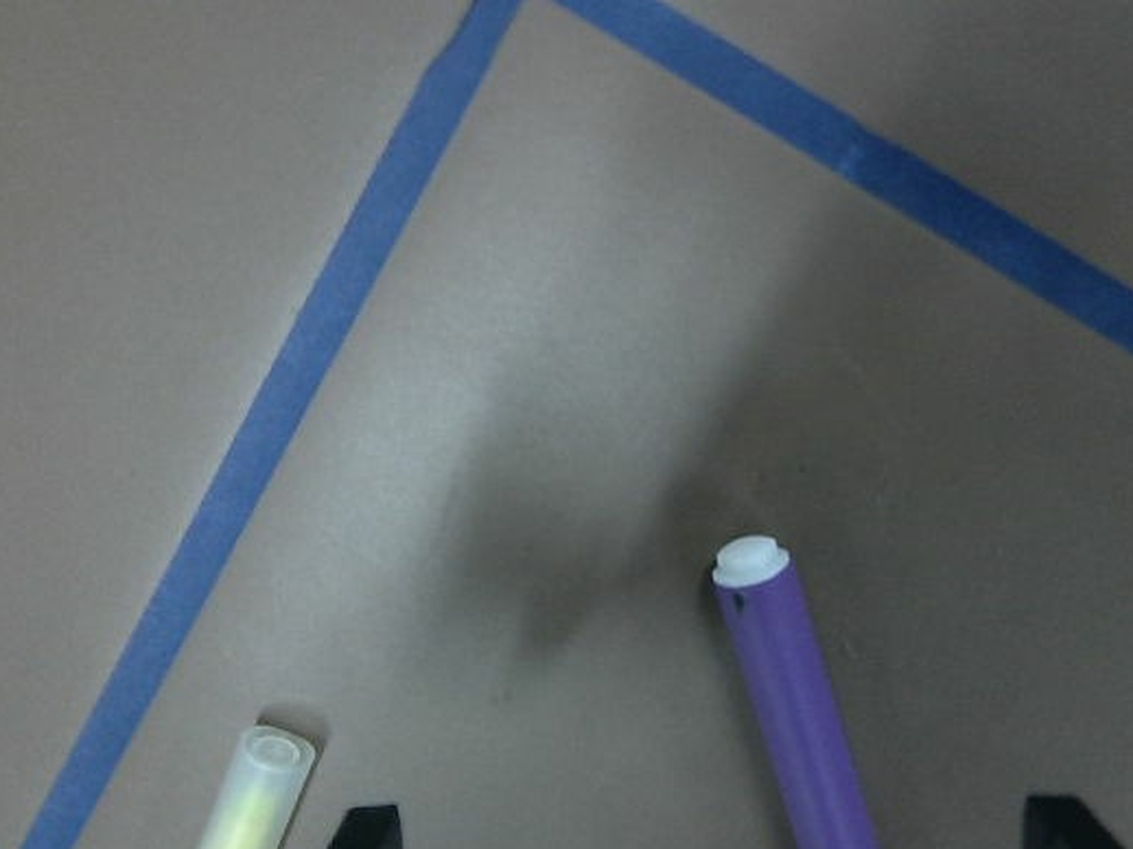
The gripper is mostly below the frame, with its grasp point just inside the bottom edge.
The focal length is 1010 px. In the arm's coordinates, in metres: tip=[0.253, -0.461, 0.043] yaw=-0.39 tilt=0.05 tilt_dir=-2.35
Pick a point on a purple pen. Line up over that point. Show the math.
Purple pen: pixel (755, 576)
Spot straight below the gripper: (693, 698)
Gap right in the image ~ 0.012 m
Gap up in the image ~ 0.030 m
Image right, in the arm's axes = (cos(yaw), sin(yaw)) = (cos(-0.39), sin(-0.39)) = (0.925, -0.380)
Image up, in the arm's axes = (-sin(yaw), cos(yaw)) = (0.380, 0.925)
Move = gap right * image right + gap up * image up = 0.012 * (0.925, -0.380) + 0.030 * (0.380, 0.925) = (0.022, 0.023) m
New position = tip + move = (0.253, -0.461) + (0.022, 0.023) = (0.275, -0.438) m
Length of the move = sqrt(0.022**2 + 0.023**2) = 0.032 m
Lined up to begin with (within 0.02 m)? 0.032 >= 0.02, so no
